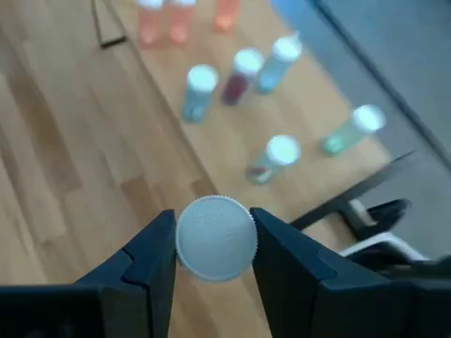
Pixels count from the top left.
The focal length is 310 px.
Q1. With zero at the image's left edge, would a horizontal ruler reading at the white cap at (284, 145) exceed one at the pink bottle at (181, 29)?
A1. Yes

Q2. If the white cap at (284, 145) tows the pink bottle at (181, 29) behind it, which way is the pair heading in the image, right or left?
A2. Right

